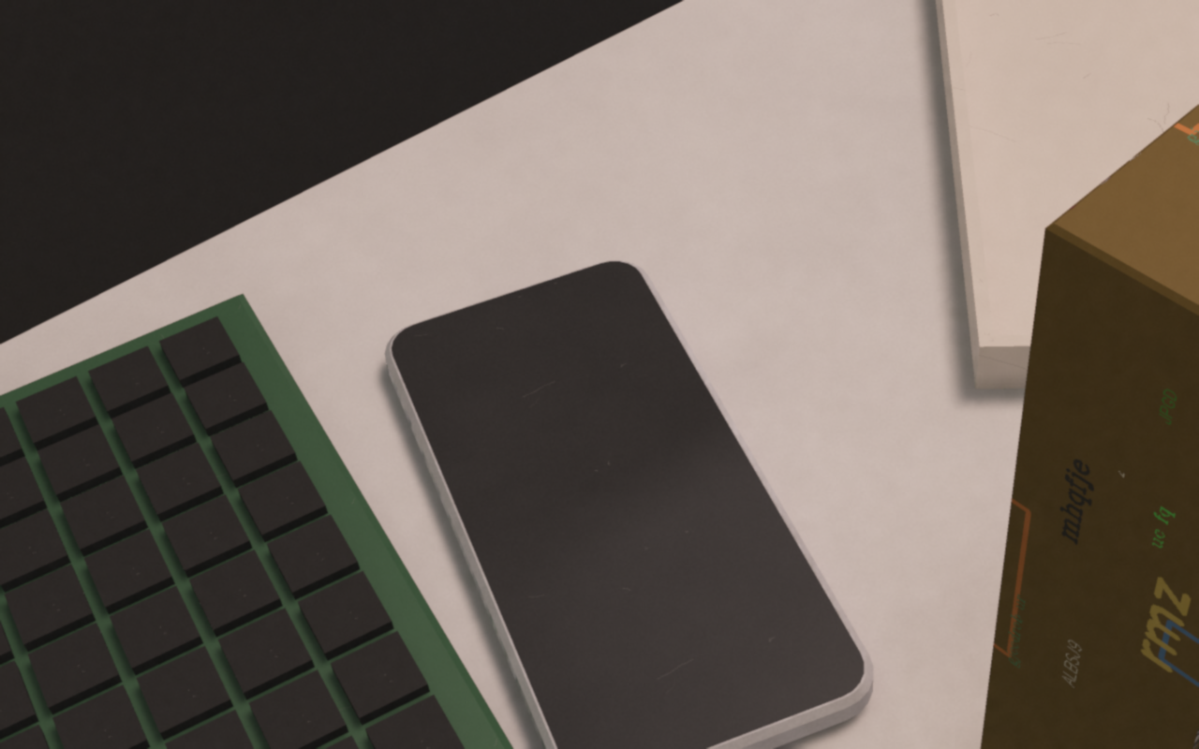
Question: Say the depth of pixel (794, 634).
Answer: 40.0 centimetres

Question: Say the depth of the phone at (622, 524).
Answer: 42.5 centimetres

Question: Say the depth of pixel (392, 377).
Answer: 46.5 centimetres

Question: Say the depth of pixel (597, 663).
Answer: 40.0 centimetres

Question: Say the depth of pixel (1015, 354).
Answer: 44.4 centimetres

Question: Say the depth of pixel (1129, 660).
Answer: 28.3 centimetres

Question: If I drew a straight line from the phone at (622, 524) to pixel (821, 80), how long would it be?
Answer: 17.8 centimetres

